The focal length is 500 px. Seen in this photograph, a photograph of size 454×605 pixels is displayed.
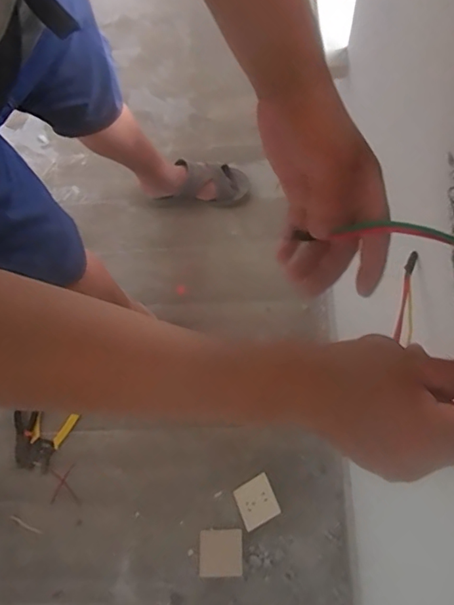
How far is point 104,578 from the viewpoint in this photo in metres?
1.013

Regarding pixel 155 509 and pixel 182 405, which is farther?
pixel 155 509

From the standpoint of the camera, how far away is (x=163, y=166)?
1148 millimetres

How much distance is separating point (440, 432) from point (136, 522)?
940 millimetres

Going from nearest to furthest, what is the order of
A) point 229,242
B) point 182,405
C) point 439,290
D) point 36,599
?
point 182,405 → point 439,290 → point 36,599 → point 229,242

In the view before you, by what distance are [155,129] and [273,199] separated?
382 millimetres

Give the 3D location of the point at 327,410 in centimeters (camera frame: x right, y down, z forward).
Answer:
(5.6, 6.0, 28.0)

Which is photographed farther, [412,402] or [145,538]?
[145,538]

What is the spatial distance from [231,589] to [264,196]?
2.871 feet

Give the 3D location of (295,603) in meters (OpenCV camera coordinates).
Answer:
(0.132, 0.581, 0.973)

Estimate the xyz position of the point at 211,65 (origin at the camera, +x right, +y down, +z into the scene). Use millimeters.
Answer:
(-43, -664, 1403)

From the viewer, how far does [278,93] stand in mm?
349

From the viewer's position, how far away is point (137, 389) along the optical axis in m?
0.302

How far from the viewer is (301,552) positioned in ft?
3.275

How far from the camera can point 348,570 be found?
37.10 inches

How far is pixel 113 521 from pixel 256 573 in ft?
1.032

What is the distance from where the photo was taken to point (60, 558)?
40.57 inches

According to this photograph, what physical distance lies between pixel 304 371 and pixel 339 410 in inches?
1.21

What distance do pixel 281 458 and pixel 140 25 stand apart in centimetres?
126.0

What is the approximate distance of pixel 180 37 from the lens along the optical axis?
1.437m

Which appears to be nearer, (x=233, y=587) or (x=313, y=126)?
(x=313, y=126)

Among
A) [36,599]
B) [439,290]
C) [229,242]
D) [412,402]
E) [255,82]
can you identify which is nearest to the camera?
[412,402]

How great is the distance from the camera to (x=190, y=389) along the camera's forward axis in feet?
1.002
